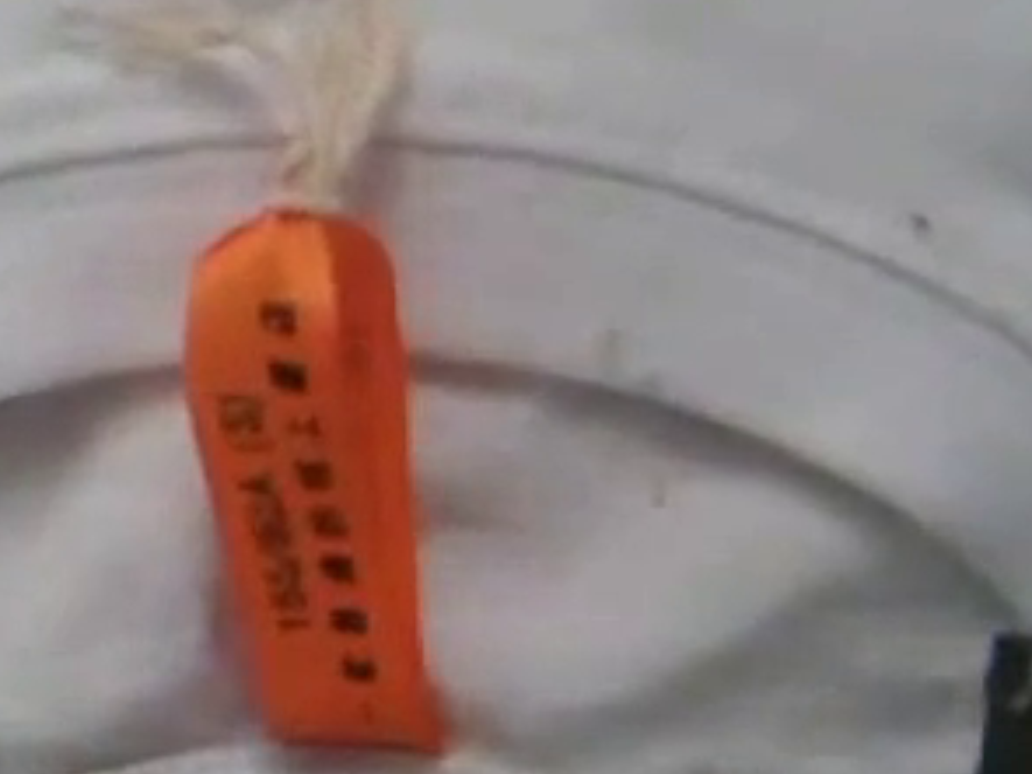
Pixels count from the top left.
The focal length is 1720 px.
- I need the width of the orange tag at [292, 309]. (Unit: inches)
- 0.6 inches
